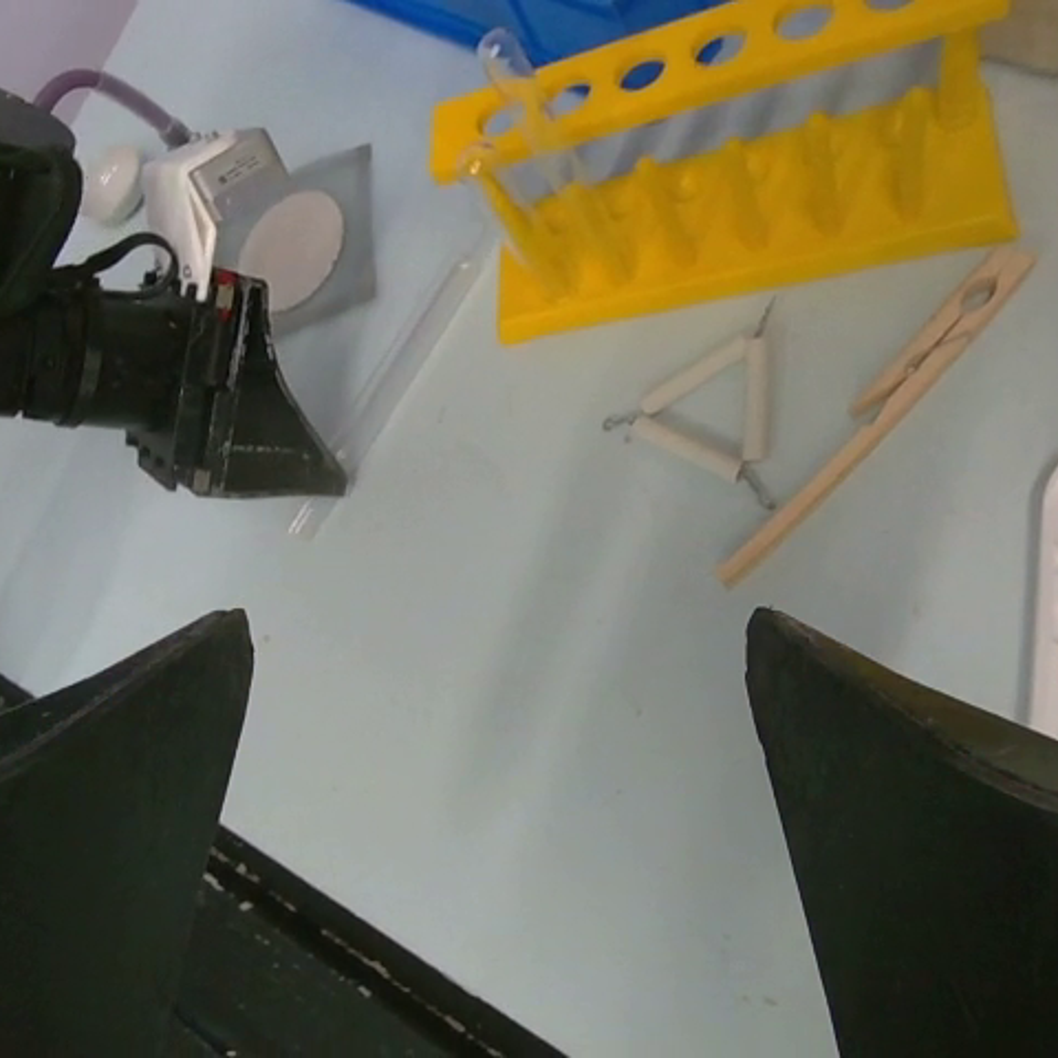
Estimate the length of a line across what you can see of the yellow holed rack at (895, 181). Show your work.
Real span ≈ 21.1 cm
Edge pixels: (487, 200), (985, 96)
Apparent span = √((985 − 487)² + (200 − 96)²) = 509 px
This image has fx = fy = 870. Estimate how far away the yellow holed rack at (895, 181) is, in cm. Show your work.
Depth = focal length × real span ÷ apparent span = 870 × 21.1 ÷ 509 = 36.1 cm
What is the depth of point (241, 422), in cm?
39.0
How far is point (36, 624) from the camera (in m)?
0.541
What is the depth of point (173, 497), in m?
0.521
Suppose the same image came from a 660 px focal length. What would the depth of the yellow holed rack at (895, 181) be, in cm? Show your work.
Depth = focal length × real span ÷ apparent span = 660 × 21.1 ÷ 509 = 27.4 cm
